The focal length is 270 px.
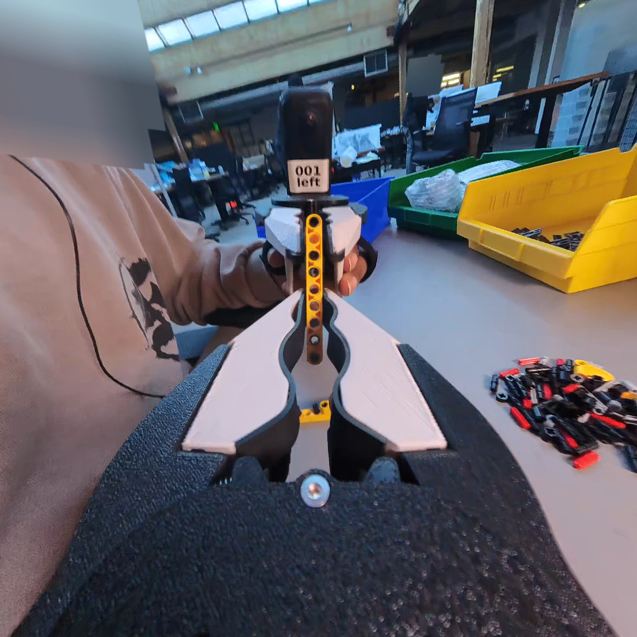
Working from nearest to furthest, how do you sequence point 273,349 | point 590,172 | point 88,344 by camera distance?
point 273,349
point 88,344
point 590,172

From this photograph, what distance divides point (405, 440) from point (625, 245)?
1.214 feet

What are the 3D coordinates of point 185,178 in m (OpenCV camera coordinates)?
(-1.650, -1.736, 3.310)

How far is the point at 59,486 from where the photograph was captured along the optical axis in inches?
5.99

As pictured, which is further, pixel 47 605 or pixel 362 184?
pixel 362 184

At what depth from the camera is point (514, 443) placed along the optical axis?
18.3cm

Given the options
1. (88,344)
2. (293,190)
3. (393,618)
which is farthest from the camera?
(293,190)

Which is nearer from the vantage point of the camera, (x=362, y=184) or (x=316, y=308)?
(x=316, y=308)

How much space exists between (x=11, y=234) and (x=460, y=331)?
1.230 ft

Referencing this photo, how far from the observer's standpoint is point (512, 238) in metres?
0.340

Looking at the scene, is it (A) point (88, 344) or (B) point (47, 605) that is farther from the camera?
(A) point (88, 344)

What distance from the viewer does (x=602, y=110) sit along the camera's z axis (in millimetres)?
3918

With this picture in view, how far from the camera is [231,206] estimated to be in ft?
15.294

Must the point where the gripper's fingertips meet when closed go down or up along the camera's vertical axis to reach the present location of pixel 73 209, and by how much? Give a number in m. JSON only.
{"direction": "up", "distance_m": 0.073}

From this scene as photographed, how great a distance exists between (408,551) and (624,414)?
23.0 cm

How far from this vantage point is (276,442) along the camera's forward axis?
70 millimetres

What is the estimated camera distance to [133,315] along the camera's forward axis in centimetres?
24.0

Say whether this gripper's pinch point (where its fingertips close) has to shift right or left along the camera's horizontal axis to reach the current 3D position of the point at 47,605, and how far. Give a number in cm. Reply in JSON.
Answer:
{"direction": "left", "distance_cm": 4.2}

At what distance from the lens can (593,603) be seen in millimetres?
120

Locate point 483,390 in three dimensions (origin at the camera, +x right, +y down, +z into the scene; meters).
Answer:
(0.137, 0.060, 0.221)

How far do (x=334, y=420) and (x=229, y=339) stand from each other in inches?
12.05

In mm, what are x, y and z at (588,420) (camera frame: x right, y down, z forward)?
(185, 70, 183)

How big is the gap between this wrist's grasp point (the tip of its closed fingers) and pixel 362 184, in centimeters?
61.9

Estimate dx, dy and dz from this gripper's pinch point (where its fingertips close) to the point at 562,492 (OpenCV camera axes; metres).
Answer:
(0.142, 0.115, 0.002)

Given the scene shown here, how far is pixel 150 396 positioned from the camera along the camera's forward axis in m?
0.223

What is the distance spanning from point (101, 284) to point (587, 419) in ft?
1.231

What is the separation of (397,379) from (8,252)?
240 millimetres
